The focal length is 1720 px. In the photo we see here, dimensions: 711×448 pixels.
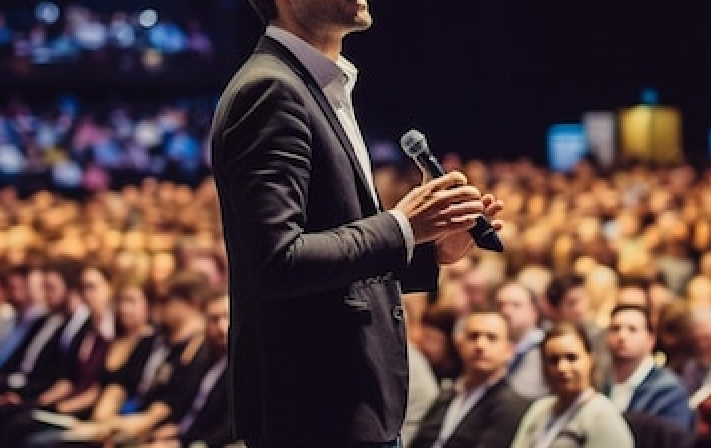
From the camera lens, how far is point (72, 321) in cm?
782

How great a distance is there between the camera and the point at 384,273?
7.15ft

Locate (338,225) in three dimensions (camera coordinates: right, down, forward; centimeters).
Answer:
(-2, 0, 224)

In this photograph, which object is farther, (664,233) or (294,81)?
(664,233)

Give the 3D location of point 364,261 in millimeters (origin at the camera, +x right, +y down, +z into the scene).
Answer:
(11, 46, 2144)

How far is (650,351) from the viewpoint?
18.5 ft

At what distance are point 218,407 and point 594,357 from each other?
1.35 m

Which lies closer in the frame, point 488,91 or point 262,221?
point 262,221

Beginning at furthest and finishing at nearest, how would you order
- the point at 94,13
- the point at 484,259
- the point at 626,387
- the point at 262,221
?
the point at 94,13
the point at 484,259
the point at 626,387
the point at 262,221

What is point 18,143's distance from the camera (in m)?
17.0

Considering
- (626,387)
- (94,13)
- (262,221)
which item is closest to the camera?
(262,221)

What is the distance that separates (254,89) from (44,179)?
15.2 meters

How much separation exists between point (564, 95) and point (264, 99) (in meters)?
17.2

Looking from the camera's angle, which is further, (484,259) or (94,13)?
(94,13)

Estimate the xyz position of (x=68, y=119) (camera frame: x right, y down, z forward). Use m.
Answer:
(-2.86, -1.05, 17.21)

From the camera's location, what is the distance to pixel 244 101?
7.26 feet

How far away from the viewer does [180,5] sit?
1722 centimetres

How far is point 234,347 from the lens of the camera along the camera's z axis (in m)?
2.30

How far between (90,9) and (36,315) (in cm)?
922

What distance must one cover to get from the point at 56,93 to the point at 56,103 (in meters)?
0.10

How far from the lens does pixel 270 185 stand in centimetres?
215

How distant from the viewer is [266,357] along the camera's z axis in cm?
223

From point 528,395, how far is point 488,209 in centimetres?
385
